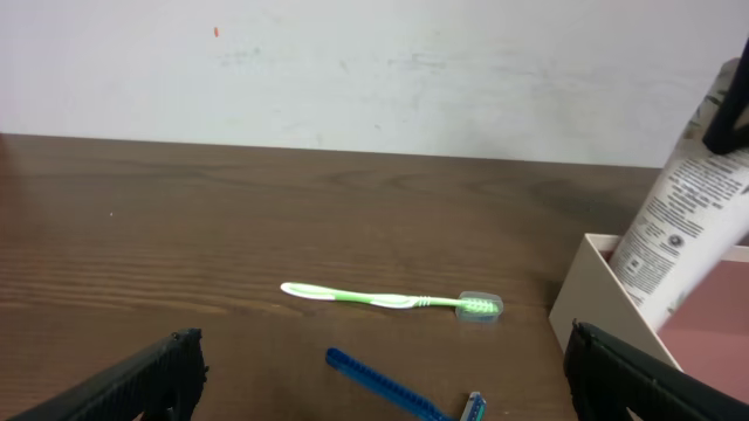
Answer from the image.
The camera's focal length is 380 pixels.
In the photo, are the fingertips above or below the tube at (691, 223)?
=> Below.
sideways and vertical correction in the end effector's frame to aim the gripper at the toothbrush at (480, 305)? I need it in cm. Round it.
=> Right by 9 cm / down by 14 cm.
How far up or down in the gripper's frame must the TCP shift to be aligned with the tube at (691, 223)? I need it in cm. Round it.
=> Down by 3 cm.
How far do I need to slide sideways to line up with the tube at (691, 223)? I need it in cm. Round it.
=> Right by 19 cm.
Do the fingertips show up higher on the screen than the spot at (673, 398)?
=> Yes.
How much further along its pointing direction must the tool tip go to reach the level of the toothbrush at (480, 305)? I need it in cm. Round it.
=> About 18 cm.
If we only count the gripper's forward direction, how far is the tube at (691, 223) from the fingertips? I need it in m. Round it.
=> About 0.13 m.
